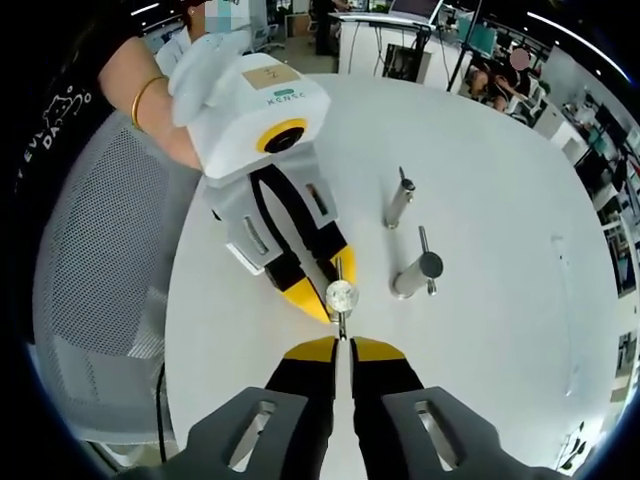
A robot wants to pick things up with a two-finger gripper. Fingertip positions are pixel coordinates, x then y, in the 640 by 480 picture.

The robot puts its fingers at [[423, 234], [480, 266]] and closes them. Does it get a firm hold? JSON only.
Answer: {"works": false, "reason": "misses"}

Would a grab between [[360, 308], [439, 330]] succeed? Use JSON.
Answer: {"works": false, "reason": "misses"}

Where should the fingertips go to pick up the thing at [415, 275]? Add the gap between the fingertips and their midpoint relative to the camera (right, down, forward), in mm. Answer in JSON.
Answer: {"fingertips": [[386, 266], [439, 290]], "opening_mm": 49, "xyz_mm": [64, 27, 156]}

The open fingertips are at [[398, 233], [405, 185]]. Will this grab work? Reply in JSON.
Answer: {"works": true}

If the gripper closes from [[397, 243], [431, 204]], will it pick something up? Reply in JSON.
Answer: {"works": false, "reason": "slips"}

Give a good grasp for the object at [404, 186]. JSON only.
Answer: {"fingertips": [[379, 193], [416, 218]]}

